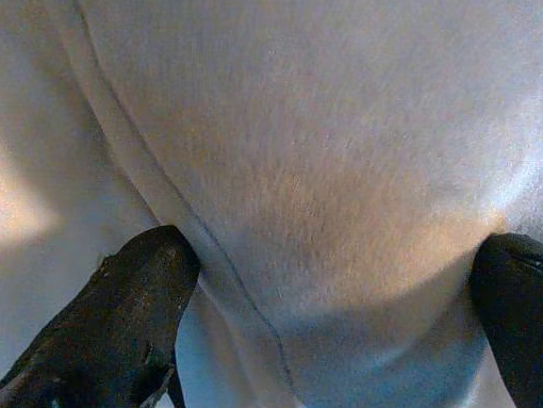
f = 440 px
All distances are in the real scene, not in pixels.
How far off is pixel (389, 123) from pixel (107, 86)? No need to be exact.
Answer:
Straight line: 5 cm.
Tell me the distance from the viewpoint to pixel (389, 123). No need to be exact.
Answer:
Approximately 7 cm.
i need the depth for pixel (401, 146)
No need to be exact.
Answer:
Maybe 7 cm.
Quick one: depth of pixel (306, 130)? No need to be exact.
Answer:
7 cm from the camera.
What's the distance from my viewpoint to pixel (416, 309)? No need to be exact.
Answer:
8 cm.
Tell me how far into the scene pixel (107, 86) sits, measured from the camera. No need to be exact.
Answer:
Looks like 7 cm.
